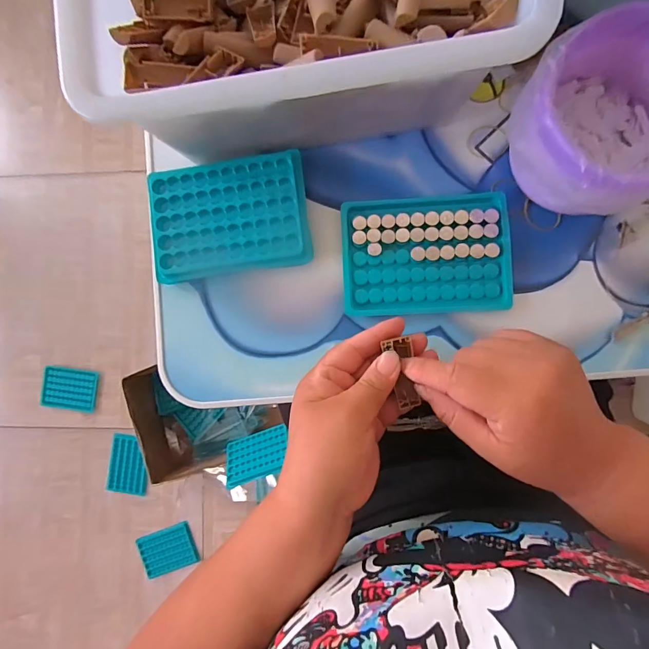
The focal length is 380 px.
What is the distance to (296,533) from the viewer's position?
229mm

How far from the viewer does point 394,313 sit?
0.32 m

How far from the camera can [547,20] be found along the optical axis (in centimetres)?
21.0

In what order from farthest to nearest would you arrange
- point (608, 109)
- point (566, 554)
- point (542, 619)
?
point (608, 109)
point (566, 554)
point (542, 619)

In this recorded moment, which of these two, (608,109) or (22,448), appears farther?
(22,448)

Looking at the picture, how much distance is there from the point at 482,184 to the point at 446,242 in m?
0.06

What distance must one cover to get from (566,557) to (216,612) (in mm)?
206

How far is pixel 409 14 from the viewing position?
9.38 inches

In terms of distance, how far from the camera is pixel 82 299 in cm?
92.4

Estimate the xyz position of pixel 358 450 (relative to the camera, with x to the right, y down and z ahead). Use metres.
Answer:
(0.020, 0.077, 0.231)

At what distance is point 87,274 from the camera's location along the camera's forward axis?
0.92m

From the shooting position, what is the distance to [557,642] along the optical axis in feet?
0.54

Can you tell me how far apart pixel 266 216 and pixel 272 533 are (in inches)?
8.99

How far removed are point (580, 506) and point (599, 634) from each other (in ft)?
0.28

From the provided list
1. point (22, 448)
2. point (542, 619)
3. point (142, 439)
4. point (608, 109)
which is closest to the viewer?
point (542, 619)

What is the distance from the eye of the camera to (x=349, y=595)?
0.700ft

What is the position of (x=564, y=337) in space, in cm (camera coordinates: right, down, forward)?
(18.9, 1.0, 30.0)

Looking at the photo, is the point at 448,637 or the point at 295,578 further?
the point at 295,578

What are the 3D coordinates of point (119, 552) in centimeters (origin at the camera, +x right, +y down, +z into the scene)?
(-49.1, 54.8, 91.3)

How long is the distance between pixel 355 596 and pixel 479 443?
113 mm

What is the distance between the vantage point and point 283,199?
0.31 metres

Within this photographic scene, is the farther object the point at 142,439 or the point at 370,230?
the point at 142,439

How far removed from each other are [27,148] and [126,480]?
89.8 cm
